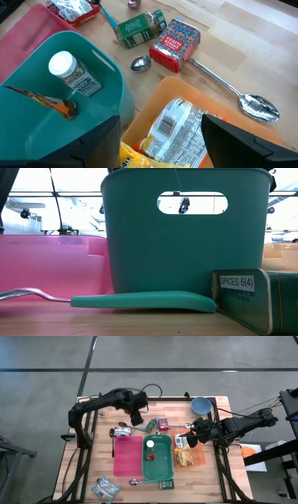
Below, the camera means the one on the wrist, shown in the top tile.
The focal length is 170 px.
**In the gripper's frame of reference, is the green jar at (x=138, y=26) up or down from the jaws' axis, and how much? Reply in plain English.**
6.1cm up in the tool frame.

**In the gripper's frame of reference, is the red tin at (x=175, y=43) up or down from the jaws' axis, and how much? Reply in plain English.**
3.2cm up in the tool frame.

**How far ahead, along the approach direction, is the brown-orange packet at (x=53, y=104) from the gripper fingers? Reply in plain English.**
Roughly 17.7cm.

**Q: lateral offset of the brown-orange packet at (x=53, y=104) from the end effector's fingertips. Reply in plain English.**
Best guess: 17.5cm left.

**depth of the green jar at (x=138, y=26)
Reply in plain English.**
Around 35.5cm.

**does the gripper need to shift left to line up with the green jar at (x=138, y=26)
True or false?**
true

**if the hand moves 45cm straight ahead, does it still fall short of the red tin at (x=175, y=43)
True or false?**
false

